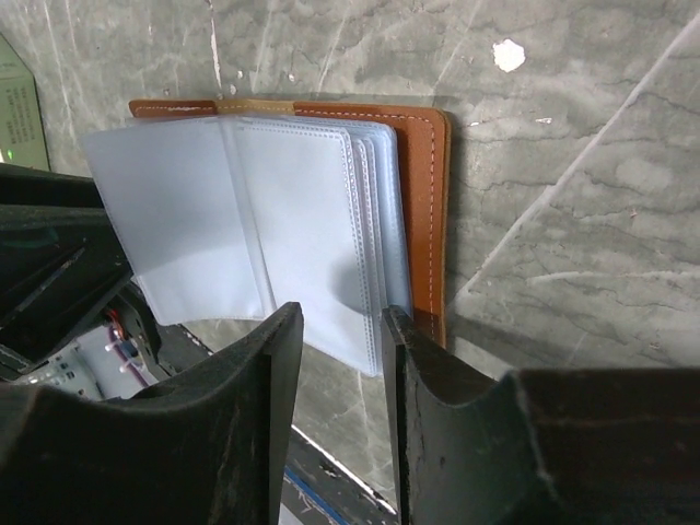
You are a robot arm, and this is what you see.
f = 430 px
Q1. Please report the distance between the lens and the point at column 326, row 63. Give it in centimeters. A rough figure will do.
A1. 13cm

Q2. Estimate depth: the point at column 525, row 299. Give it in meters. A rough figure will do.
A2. 0.12m

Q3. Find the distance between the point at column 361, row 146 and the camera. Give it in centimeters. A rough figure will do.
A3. 12cm

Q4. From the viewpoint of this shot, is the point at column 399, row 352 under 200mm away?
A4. Yes

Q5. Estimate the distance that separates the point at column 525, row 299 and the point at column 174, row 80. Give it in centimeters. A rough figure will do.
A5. 18cm

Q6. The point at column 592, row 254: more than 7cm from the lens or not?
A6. Yes

